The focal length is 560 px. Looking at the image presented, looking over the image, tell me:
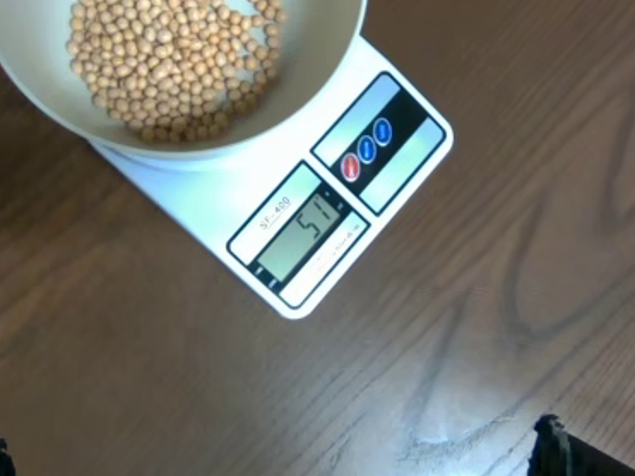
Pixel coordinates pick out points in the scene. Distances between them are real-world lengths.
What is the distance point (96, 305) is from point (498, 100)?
27.9cm

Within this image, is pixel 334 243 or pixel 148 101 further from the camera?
pixel 334 243

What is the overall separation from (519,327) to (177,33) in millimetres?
263

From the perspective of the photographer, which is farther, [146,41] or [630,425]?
[630,425]

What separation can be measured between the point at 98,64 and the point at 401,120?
0.561ft

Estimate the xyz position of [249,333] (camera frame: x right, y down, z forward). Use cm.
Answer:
(-4.1, 5.6, 32.2)

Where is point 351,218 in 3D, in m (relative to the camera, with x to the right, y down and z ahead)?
(0.019, -0.011, 0.324)

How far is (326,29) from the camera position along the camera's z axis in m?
0.27

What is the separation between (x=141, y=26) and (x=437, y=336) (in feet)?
0.79

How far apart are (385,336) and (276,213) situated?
0.10 metres

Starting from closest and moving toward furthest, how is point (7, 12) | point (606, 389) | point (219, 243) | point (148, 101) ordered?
point (7, 12), point (148, 101), point (219, 243), point (606, 389)

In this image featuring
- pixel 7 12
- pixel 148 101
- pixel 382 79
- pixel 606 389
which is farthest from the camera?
pixel 606 389

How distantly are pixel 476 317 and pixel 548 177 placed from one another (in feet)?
0.34

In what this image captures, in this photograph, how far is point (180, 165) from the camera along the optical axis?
29.5 centimetres

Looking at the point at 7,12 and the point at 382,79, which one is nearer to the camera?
the point at 7,12

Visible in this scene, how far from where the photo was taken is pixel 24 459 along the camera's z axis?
0.29 meters

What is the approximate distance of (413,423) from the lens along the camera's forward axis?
1.091 feet

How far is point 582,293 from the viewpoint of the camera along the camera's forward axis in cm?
36.2

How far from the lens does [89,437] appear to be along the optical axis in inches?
11.77

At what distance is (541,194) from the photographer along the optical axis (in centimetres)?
36.6

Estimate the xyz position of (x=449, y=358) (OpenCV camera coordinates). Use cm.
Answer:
(7.9, 7.4, 34.2)

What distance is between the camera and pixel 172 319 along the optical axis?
31.5 centimetres

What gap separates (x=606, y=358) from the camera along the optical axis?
1.180 feet
